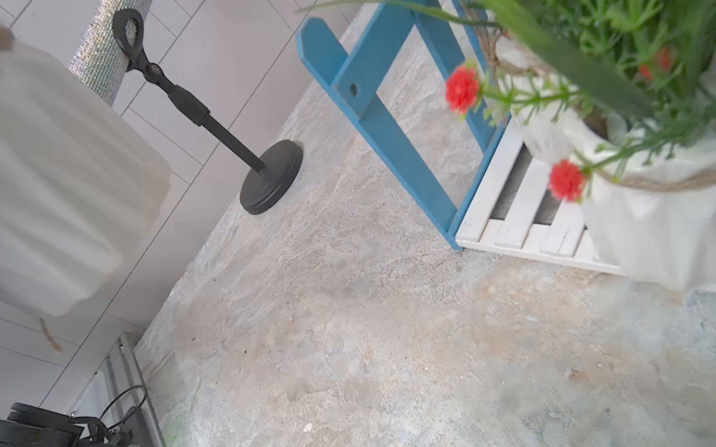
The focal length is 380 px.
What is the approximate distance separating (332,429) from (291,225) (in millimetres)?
269

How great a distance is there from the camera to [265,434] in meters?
0.33

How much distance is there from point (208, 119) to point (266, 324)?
0.886 ft

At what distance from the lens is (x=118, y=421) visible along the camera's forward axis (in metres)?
0.52

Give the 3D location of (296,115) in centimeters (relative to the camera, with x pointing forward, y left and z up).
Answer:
(68.9, 9.7, 16.3)

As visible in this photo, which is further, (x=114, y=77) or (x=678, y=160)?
(x=114, y=77)

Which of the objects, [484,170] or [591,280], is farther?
[484,170]

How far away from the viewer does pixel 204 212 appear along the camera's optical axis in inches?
28.53

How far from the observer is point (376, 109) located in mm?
226

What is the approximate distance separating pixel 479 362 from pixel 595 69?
0.605ft

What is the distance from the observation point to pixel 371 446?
0.25 metres

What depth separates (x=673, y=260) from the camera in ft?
0.47

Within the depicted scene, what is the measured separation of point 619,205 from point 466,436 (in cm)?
14.9

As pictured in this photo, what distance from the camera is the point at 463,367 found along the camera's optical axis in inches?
9.30

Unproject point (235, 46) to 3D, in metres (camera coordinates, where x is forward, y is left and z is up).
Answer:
(0.711, 0.196, 0.267)

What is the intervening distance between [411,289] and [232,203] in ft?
1.49

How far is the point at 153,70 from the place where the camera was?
501 millimetres

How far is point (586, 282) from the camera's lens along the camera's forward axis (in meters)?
0.21

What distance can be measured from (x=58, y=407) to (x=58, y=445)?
1.344ft

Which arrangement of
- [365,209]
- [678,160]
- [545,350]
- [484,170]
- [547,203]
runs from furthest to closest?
1. [365,209]
2. [484,170]
3. [547,203]
4. [545,350]
5. [678,160]

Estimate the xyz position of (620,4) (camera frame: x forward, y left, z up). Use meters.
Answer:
(0.095, -0.065, 0.050)

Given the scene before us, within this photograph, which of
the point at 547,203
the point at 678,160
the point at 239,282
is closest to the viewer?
the point at 678,160

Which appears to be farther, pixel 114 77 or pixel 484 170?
pixel 114 77
